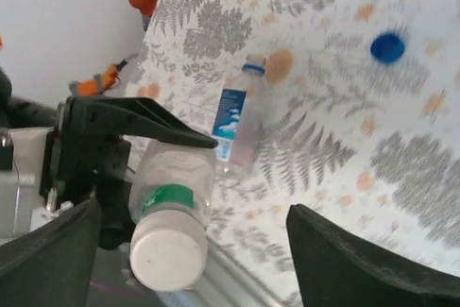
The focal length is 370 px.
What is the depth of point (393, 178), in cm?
36.4
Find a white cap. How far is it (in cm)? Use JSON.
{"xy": [167, 259], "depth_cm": 18.9}
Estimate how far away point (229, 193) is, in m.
0.520
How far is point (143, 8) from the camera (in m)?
0.808
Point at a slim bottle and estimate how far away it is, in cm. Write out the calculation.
Position in the image: (234, 125)
Opposite edges: (232, 179), (244, 64)
Size in pixels = √((244 − 232)² + (179 − 64)²) = 116 px
Physical size ≈ 15.5 cm
Distance from the camera = focal length × physical size / size in pixels = 370 × 15.5 / 116 = 49.4 cm
